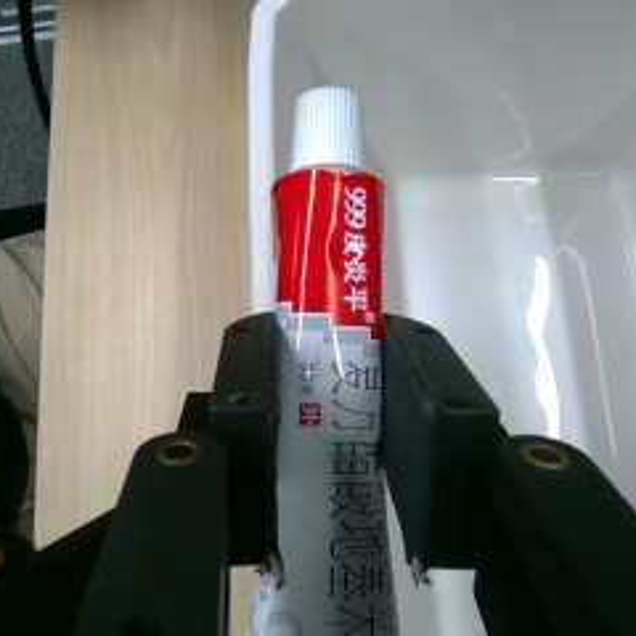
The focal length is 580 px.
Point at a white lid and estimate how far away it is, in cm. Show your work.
Location: (327, 115)
Endpoints: (295, 128), (361, 128)
Size in pixels = 361 - 295 = 66 px
Physical size ~ 1.1 cm
Distance from the camera = focal length * physical size / size in pixels = 580 * 1.1 / 66 = 9.7 cm
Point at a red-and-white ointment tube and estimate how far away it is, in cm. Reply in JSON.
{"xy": [329, 592], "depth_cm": 7.9}
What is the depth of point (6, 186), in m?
1.082
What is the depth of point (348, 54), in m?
0.204
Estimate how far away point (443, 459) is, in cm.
6.9
